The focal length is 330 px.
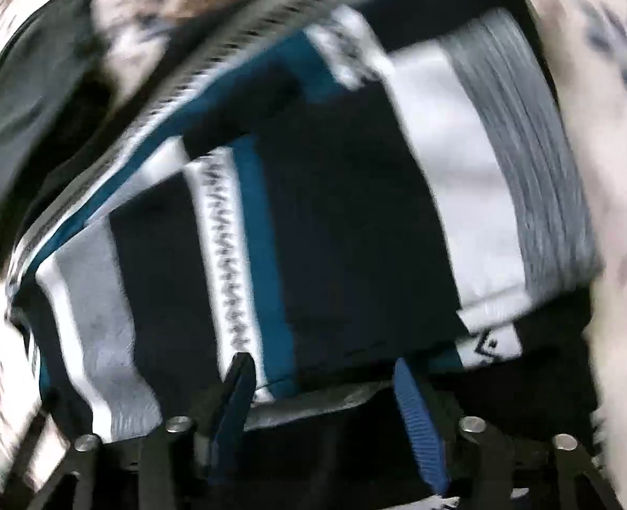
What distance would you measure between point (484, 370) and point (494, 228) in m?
0.06

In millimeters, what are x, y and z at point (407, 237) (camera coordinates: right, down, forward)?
(36, -7, 125)

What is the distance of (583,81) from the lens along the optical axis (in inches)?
4.63

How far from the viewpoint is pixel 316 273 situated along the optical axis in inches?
5.31

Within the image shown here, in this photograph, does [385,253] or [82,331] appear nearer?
[385,253]

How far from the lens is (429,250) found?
0.12 m

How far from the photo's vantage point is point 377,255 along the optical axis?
12.8 centimetres

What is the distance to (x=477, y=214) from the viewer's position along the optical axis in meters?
0.12

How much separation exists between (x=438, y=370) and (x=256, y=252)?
9.2cm

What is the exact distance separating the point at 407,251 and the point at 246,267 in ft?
0.23

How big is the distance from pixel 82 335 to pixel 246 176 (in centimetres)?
17.1

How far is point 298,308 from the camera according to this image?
13.7cm

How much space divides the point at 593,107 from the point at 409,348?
6.49 inches

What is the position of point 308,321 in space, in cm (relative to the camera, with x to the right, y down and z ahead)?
(-0.2, 2.8, 13.6)

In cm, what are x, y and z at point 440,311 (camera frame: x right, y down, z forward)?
(4.9, 2.2, 12.1)

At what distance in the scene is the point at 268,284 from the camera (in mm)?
141

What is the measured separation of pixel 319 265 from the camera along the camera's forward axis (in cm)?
13.4

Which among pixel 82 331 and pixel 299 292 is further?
pixel 82 331

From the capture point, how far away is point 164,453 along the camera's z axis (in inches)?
2.60

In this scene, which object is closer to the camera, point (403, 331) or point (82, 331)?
point (403, 331)

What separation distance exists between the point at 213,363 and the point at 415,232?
0.11 m
